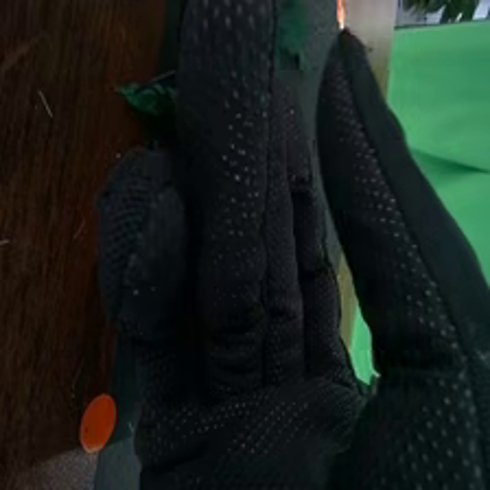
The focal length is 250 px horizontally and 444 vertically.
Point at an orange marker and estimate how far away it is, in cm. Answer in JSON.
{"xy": [97, 425], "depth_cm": 9.5}
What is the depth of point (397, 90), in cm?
114.4
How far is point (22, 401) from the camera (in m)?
0.077
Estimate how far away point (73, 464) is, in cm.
9.0
